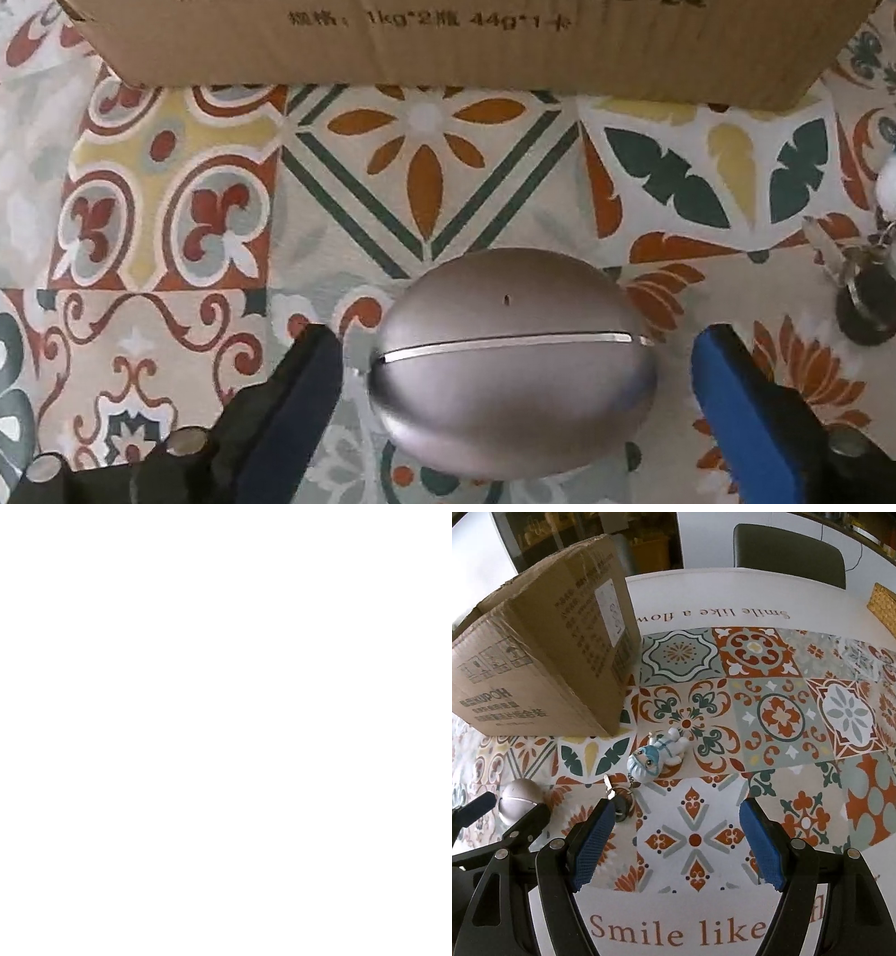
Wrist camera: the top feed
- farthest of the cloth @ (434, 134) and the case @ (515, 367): the cloth
